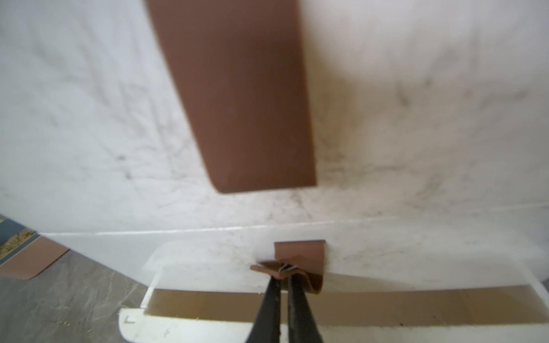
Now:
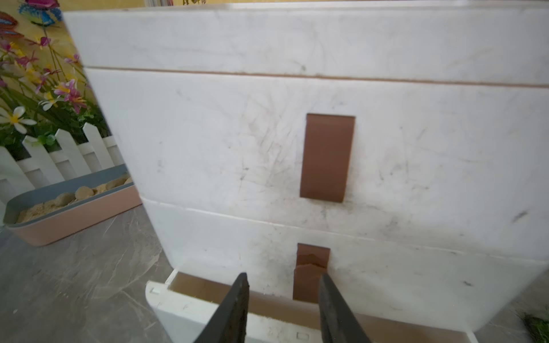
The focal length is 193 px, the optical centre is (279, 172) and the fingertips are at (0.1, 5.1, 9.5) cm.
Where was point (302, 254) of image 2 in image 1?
[283, 257]
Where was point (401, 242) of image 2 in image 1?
[447, 211]
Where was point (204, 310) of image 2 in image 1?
[190, 332]
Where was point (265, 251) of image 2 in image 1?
[235, 257]
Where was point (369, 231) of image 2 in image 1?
[386, 207]
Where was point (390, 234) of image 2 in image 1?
[425, 205]
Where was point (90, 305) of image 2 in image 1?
[93, 327]
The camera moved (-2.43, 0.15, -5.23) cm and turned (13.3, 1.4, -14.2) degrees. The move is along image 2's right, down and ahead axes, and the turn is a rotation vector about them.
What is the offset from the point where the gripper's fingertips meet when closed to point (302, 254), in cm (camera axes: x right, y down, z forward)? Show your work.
Same point in image 1: (283, 257)
Lens distortion: small
With the camera's turn undone = (283, 257) rotated by (-13.3, -1.4, 14.2) degrees = (248, 315)
Shift in y = 315 - 254 = 61 px
Pixels from centre = 315 - 172 = 143 px
Depth = (focal length × move down - pixels from centre × move ahead) / shift = (193 × 0.15 - 143 × (-5.23)) / 61 = (28.95 - (-747.89)) / 61 = 776.84 / 61 = 12.7 cm
Right of the camera ≈ 1.5 cm
Down from the camera ≈ 5.0 cm
From the fingertips = (right, down, depth) - fingertips = (1.5, 5.0, 12.7) - (0.1, 5.1, 9.5) = (1.4, -0.1, 3.2) cm
Between the fingers? no
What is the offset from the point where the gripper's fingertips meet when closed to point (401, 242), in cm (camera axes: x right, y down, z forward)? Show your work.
Same point in image 1: (447, 211)
Lens distortion: small
With the camera's turn undone = (447, 211) rotated by (-13.3, -1.4, 14.2) degrees = (434, 304)
Shift in y = 304 - 242 = 62 px
Pixels from centre = 304 - 172 = 132 px
Depth = (focal length × move down - pixels from centre × move ahead) / shift = (193 × 0.15 - 132 × (-5.23)) / 62 = (28.95 - (-690.36)) / 62 = 719.31 / 62 = 11.6 cm
Right of the camera ≈ 7.3 cm
Down from the camera ≈ 3.9 cm
From the fingertips = (right, down, depth) - fingertips = (7.3, 3.9, 11.6) - (0.1, 5.1, 9.5) = (7.2, -1.2, 2.1) cm
Between the fingers? no
